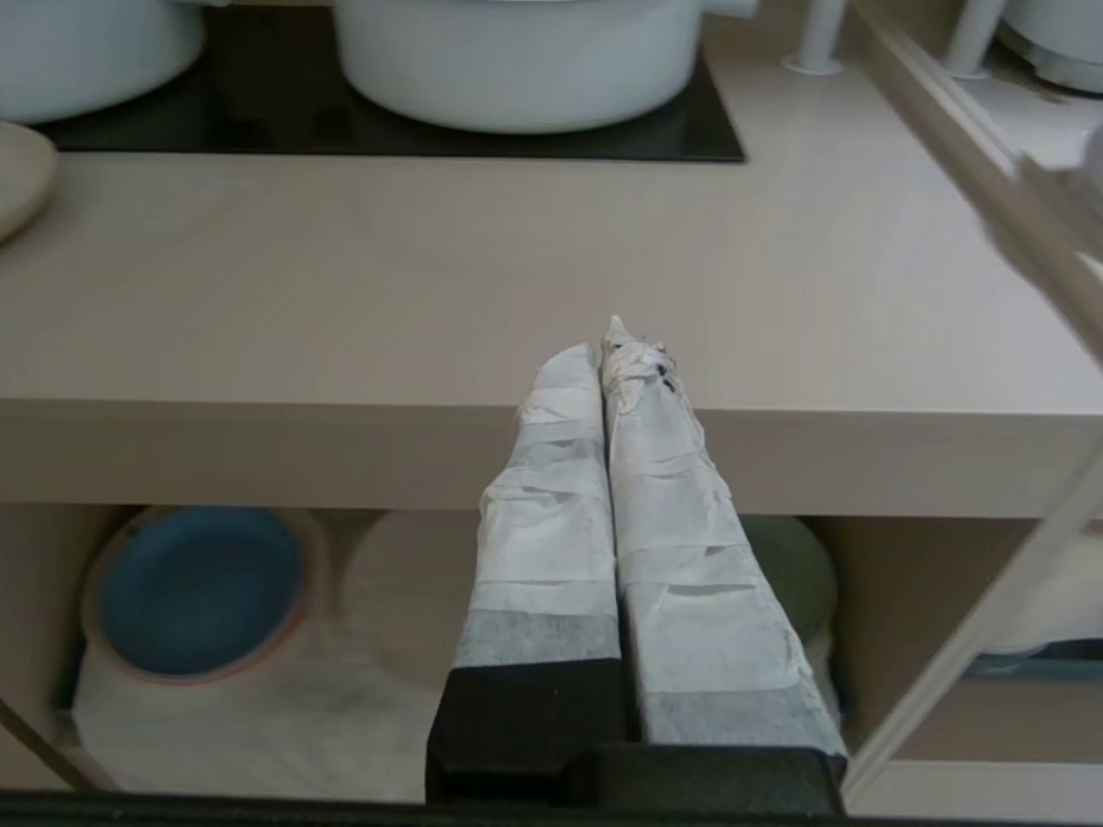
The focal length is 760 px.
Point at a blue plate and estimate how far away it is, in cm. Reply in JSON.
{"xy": [205, 579], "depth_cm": 77.0}
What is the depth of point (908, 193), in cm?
54.1
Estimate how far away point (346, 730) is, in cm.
70.2
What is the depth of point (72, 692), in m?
0.73
